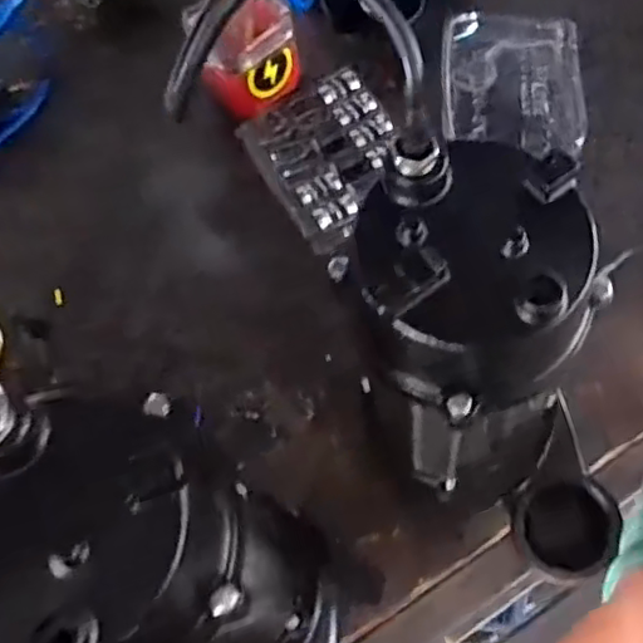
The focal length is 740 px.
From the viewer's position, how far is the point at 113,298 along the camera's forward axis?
74.5 centimetres

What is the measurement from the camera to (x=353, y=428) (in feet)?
2.116

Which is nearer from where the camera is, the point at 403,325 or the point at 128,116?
the point at 403,325

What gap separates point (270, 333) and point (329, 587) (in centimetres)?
26.4

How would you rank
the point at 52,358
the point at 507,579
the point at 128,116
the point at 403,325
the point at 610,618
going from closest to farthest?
the point at 403,325 → the point at 610,618 → the point at 507,579 → the point at 52,358 → the point at 128,116

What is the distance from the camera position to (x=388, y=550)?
1.954 feet

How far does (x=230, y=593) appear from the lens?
32.1cm

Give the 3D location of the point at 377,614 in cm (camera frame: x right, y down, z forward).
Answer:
(4.5, 23.1, 57.9)

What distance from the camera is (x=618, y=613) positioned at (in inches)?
13.92

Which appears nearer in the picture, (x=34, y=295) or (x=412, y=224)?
(x=412, y=224)

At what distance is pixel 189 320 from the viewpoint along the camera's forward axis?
0.728 meters

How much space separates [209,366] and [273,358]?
5.8 cm

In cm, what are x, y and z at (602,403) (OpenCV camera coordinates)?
(25.6, 7.5, 63.9)

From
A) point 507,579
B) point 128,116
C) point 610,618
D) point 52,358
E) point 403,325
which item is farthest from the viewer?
point 128,116

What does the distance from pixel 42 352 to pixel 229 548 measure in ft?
1.402

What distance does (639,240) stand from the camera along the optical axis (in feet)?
2.279

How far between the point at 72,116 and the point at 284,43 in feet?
0.878

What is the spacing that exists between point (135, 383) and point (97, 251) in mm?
161

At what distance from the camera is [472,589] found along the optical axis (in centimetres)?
57.4

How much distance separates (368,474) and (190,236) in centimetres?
31.3

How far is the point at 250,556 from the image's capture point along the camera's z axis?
0.511 m

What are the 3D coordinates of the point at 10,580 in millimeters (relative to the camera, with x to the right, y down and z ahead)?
(-115, 99, 304)

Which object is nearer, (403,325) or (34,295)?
(403,325)
